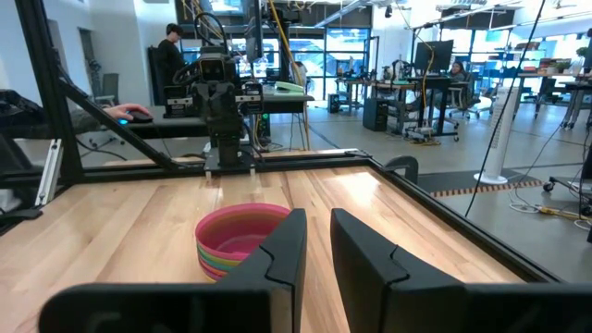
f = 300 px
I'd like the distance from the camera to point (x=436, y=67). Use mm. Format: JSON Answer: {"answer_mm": 4338}
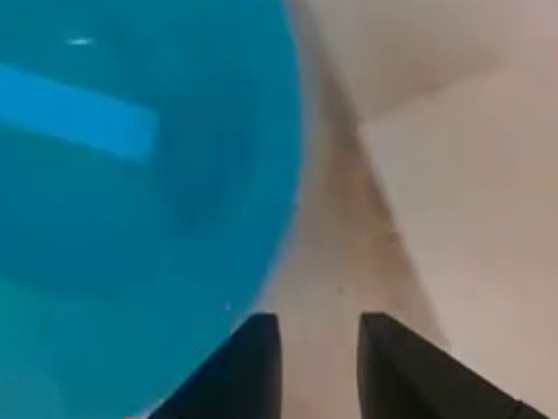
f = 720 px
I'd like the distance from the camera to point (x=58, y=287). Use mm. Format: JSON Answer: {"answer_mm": 160}
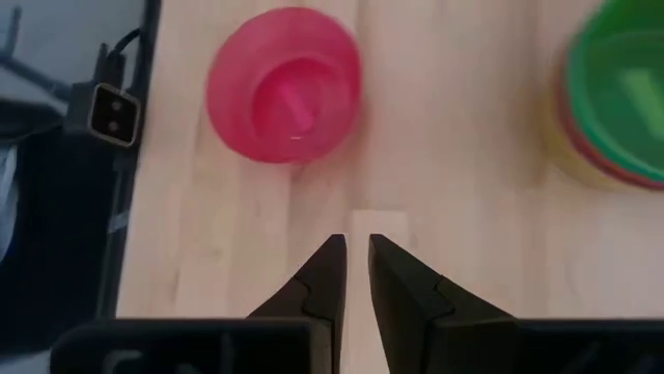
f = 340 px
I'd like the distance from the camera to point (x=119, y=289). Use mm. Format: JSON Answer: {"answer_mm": 285}
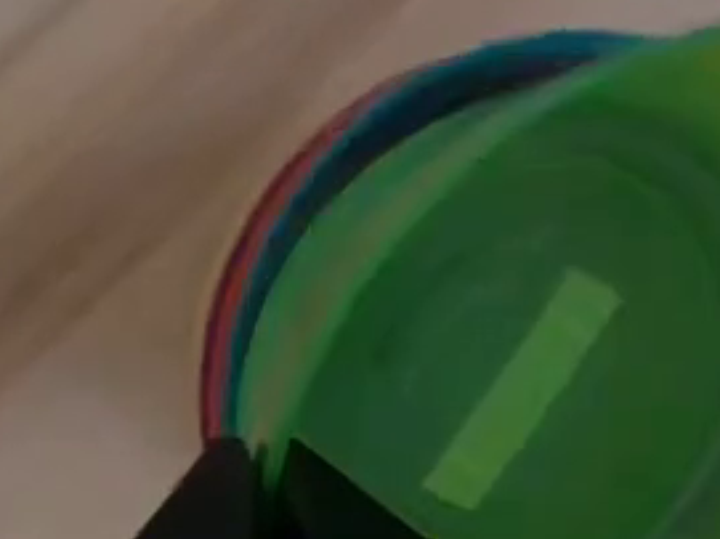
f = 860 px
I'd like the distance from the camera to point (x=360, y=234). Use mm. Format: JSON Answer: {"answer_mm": 136}
